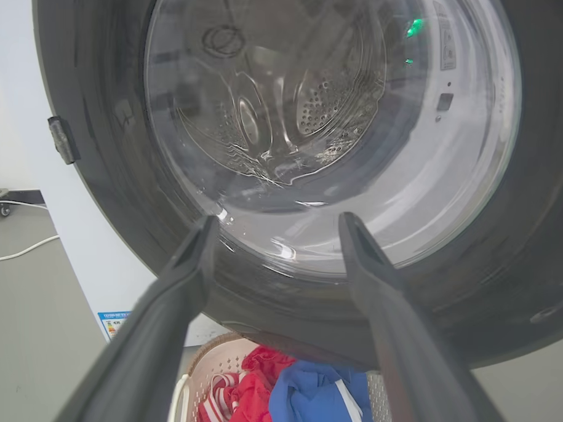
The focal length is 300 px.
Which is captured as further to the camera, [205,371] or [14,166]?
[14,166]

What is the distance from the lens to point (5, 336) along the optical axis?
618mm

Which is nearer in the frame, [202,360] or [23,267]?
[202,360]

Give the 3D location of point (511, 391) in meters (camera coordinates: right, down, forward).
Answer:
(0.437, 0.346, 0.546)

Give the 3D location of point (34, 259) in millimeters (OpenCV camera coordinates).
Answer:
(-651, 129, 800)

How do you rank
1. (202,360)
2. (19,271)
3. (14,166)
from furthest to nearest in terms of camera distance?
1. (14,166)
2. (19,271)
3. (202,360)

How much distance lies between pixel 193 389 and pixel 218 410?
0.057 m

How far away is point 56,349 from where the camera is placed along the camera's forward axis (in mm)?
599

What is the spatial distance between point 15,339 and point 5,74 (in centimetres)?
57.8

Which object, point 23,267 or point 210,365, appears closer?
point 210,365

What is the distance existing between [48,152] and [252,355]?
39.2 centimetres

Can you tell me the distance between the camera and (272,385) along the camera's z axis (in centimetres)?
45.0

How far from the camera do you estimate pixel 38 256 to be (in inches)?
31.96

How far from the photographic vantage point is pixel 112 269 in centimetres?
44.5

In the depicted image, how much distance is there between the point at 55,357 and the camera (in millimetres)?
585

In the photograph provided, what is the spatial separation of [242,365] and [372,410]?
211 millimetres

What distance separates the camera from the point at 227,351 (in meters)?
0.469

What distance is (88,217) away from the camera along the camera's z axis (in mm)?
392

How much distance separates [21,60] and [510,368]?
0.901m

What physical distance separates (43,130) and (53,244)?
0.677m

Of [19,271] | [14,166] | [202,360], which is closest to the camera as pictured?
[202,360]

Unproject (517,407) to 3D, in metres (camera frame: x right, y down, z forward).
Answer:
(0.431, 0.361, 0.522)

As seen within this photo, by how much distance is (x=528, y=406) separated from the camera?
0.523 m
